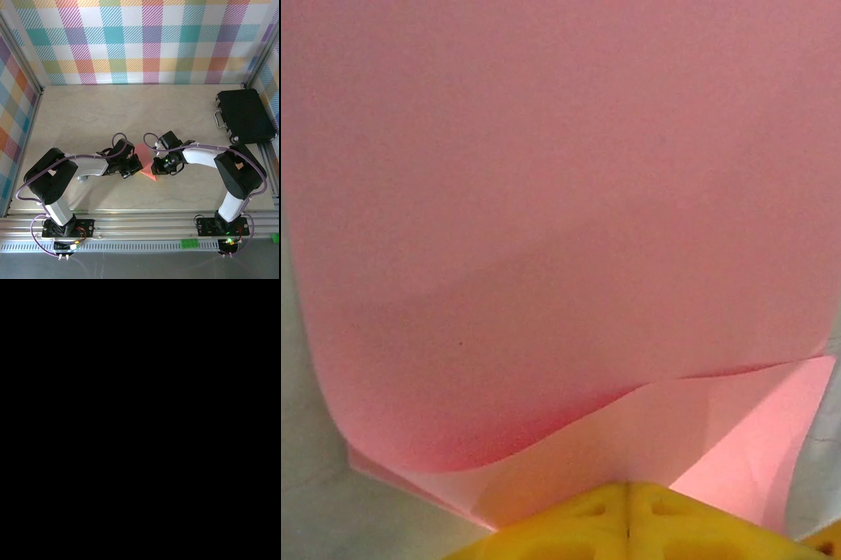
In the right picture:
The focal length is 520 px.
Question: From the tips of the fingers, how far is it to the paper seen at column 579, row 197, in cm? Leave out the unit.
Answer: 5.7

